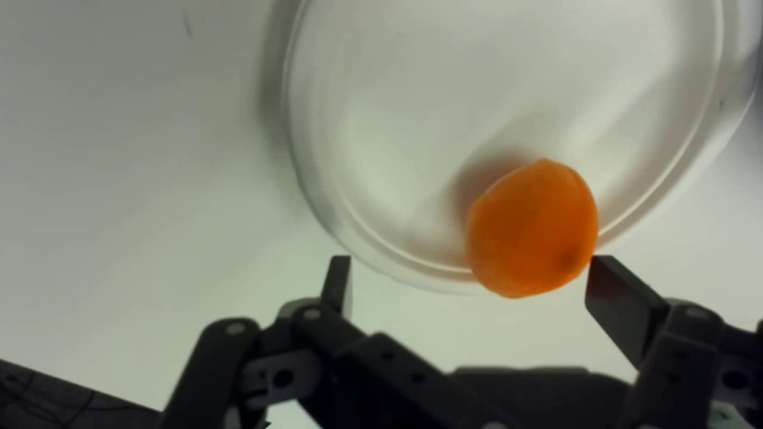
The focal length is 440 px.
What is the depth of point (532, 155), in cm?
18.8
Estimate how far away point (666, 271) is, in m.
0.240
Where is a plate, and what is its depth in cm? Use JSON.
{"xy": [418, 120], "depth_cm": 17.3}
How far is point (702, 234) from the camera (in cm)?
22.8
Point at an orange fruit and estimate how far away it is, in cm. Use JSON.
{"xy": [533, 229], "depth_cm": 16.6}
